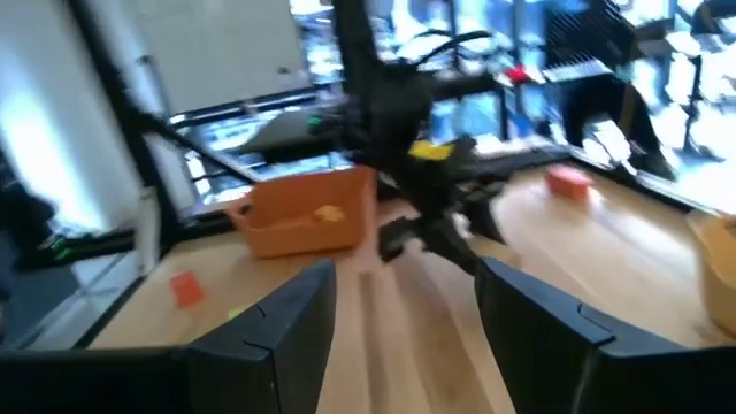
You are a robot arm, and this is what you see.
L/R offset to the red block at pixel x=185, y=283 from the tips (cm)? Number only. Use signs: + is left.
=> 24.4
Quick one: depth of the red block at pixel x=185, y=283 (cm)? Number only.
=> 45.9
